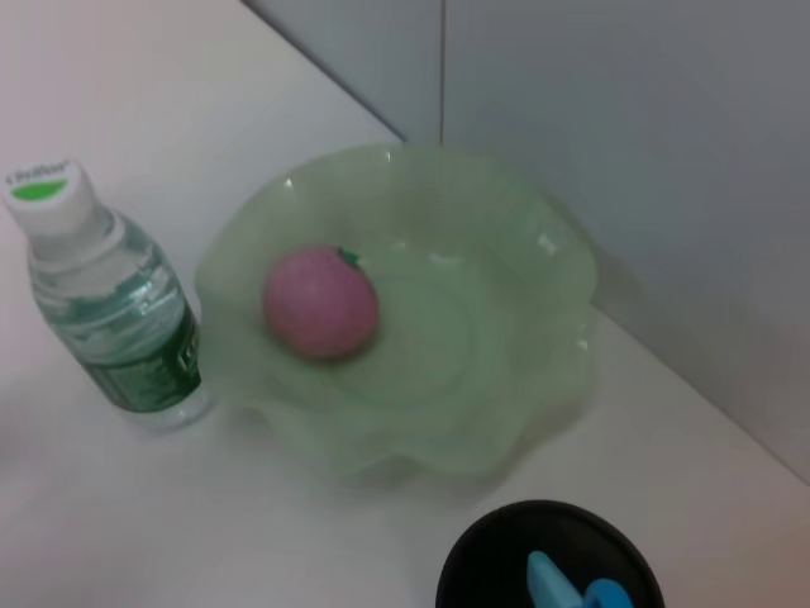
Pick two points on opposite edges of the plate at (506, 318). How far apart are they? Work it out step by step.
Physical size: about 20.8 cm
Opposite edges: (202, 305), (589, 315)
Apparent size = sqrt((589 - 202)^2 + (315 - 305)^2) = 387 px
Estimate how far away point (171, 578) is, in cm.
38.5
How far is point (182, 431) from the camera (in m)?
0.429
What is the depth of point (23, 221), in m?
0.294
